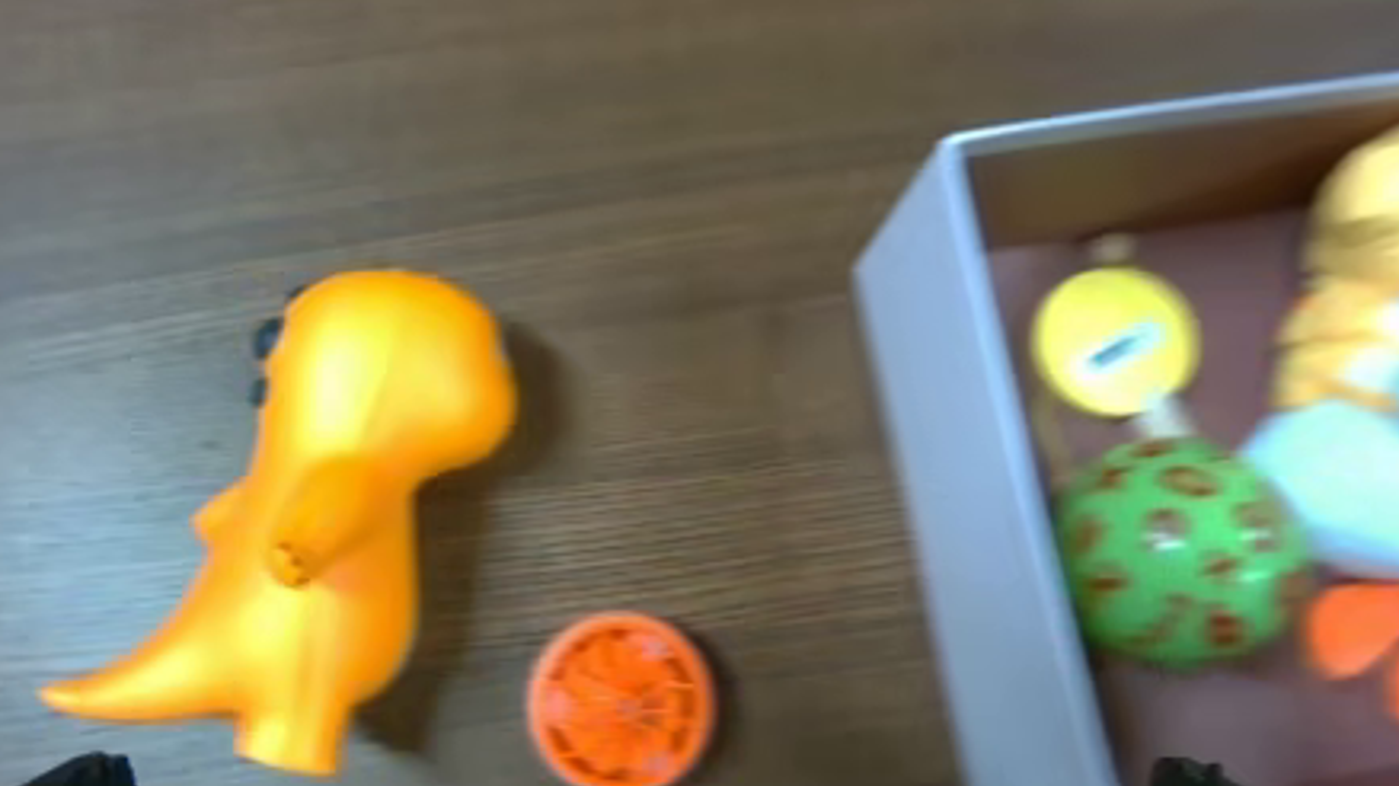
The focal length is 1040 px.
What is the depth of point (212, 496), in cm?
32.4
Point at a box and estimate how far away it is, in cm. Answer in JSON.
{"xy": [1192, 170], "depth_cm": 30.8}
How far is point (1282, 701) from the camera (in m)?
0.33
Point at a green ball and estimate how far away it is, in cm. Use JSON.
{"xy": [1186, 554], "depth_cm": 26.9}
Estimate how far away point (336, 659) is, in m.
0.26
